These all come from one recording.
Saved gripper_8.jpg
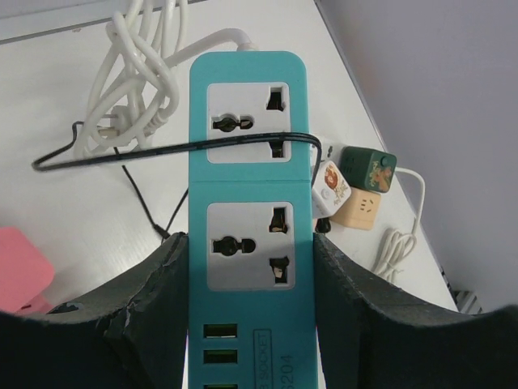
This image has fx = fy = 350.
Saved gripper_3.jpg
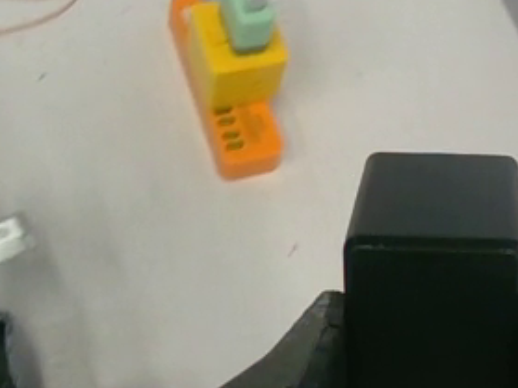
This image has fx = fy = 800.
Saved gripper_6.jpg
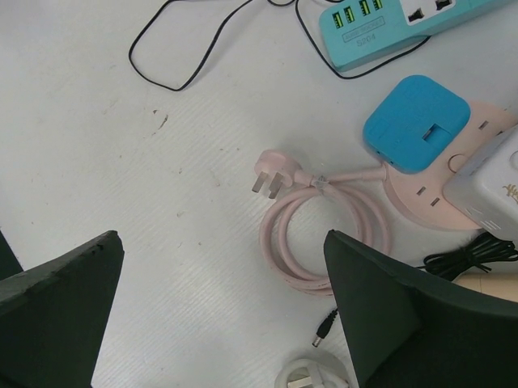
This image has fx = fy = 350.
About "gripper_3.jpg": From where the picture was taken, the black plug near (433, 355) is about 5 inches away.
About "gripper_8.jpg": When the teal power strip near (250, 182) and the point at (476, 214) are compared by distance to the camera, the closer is the teal power strip near (250, 182).
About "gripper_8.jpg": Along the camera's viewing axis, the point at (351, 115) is 24 inches out.
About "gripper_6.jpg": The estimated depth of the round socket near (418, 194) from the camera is 11 inches.
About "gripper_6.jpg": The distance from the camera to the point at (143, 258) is 14 inches.
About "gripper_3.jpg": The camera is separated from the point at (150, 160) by 26 inches.
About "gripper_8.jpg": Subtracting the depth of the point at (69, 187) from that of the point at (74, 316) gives -12 inches.
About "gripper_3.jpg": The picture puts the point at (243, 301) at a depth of 24 inches.
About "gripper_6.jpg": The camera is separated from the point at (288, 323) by 12 inches.
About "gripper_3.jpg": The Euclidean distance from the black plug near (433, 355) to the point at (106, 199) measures 21 inches.
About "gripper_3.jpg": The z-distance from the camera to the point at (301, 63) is 28 inches.
